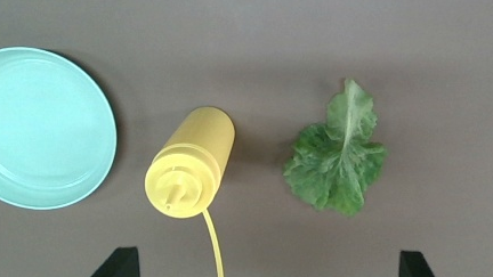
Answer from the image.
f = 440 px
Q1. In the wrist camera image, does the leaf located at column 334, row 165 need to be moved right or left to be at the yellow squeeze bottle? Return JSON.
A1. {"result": "left"}

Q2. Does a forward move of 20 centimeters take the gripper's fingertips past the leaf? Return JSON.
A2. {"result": false}

